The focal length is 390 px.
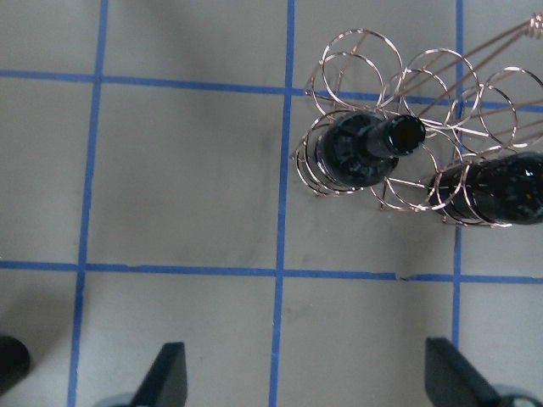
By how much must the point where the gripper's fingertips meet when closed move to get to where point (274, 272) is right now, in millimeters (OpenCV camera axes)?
(-13, 31, 340)

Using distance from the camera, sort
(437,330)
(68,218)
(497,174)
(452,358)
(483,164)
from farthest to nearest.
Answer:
(437,330), (68,218), (483,164), (497,174), (452,358)

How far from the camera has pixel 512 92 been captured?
541 mm

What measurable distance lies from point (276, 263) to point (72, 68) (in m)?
0.355

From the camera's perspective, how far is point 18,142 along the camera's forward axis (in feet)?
1.575

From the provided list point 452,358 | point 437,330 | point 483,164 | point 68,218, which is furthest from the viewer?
point 437,330

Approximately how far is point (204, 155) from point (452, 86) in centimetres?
34.8

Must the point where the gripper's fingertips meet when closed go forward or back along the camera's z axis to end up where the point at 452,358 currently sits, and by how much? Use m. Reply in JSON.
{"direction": "back", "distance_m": 0.032}

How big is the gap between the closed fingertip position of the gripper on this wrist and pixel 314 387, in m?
0.383

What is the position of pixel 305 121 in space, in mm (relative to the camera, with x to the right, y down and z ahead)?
(38, -104, 513)

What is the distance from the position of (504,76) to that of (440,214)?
0.212m

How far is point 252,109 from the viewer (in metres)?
0.507

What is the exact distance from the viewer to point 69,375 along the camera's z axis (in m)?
0.472

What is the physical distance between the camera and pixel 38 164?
1.577 feet

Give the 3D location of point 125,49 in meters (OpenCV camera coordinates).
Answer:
(-0.191, -0.193, 0.497)

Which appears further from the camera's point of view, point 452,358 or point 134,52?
point 134,52

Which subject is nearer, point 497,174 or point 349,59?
point 497,174

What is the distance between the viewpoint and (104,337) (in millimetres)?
478

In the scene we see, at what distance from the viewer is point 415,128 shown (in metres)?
0.261

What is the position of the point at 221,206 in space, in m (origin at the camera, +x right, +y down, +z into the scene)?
(-0.070, 0.007, 0.498)

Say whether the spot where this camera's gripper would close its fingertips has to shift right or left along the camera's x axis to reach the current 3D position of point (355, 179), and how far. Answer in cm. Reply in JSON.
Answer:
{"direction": "right", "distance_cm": 6.0}

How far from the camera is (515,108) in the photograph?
1.773 feet

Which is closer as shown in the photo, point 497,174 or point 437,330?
point 497,174

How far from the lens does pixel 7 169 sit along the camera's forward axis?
0.477 meters

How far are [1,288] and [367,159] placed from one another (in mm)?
454

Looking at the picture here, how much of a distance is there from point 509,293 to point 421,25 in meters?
0.384
